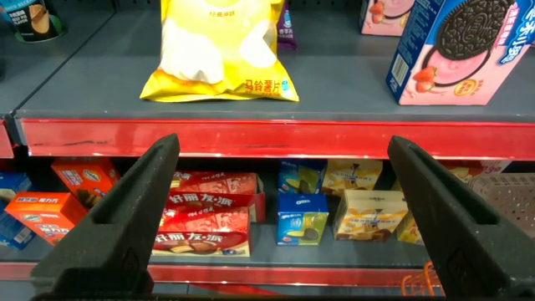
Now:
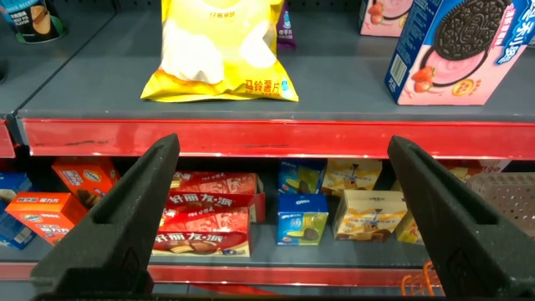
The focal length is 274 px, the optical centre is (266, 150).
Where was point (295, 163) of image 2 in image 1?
[295, 163]
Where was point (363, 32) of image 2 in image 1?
[364, 31]
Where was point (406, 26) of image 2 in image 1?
[408, 25]
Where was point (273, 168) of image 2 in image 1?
[273, 168]
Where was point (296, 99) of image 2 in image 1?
[296, 99]
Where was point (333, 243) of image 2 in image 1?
[333, 243]
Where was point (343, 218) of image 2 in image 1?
[343, 218]
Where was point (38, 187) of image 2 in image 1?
[37, 187]
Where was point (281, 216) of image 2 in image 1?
[281, 216]
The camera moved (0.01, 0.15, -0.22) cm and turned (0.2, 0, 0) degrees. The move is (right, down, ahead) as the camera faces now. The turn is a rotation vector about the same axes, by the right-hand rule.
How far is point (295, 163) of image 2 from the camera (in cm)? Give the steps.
Match in image 1: (295, 163)
Lens distortion: small
Corrected for the turn = (295, 163) rotated by (-0.2, 0, 0) degrees = (295, 164)
Shift in y = 164 - 163 = 1 px, too small to triangulate
Depth ~ 58.8 cm
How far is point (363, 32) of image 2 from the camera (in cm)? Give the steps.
Match in image 1: (364, 31)
Lens distortion: small
Corrected for the turn = (364, 31) rotated by (-0.2, 0, 0) degrees = (364, 32)
Shift in x = 364 - 363 = 1 px, too small to triangulate
Depth ~ 42.3 cm
